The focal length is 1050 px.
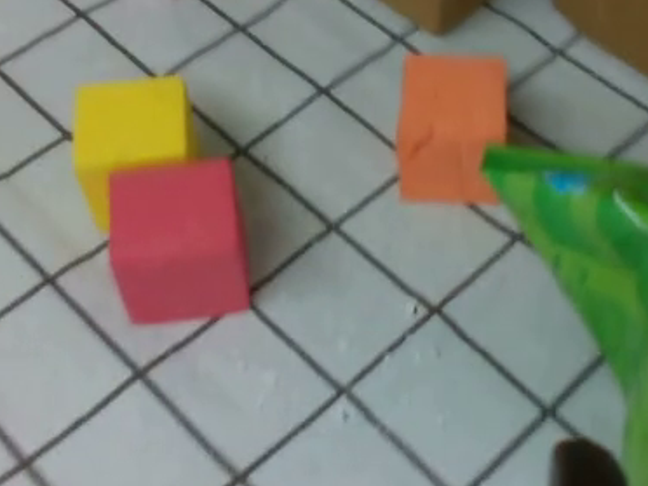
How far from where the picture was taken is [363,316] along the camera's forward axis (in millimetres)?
326

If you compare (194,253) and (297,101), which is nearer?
(194,253)

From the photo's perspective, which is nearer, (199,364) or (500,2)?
(199,364)

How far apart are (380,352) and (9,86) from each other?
17.2cm

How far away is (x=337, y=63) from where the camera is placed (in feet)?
1.26

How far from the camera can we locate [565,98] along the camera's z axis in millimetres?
367

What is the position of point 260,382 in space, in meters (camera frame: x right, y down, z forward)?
(-0.019, 0.041, 0.316)

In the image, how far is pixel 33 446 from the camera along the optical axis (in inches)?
12.16

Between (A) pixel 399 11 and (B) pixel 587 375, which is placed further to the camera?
(A) pixel 399 11

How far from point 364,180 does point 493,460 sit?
0.354ft

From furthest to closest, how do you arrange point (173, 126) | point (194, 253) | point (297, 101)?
1. point (297, 101)
2. point (173, 126)
3. point (194, 253)

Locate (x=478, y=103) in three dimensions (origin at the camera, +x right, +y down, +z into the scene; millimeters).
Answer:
(48, -44, 326)

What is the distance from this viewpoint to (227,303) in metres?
0.33

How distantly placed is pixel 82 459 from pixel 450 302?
0.12 m

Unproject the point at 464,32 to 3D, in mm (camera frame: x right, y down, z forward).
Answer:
(52, -78, 386)

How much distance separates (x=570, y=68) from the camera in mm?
374

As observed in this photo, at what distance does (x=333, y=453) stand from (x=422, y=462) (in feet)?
0.08

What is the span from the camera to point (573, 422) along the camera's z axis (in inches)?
11.84

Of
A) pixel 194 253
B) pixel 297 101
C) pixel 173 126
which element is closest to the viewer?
pixel 194 253

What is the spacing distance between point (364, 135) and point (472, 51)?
5.3cm

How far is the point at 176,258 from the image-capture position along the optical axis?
30.4cm

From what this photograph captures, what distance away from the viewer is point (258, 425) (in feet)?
1.01

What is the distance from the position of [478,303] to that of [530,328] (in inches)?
0.71
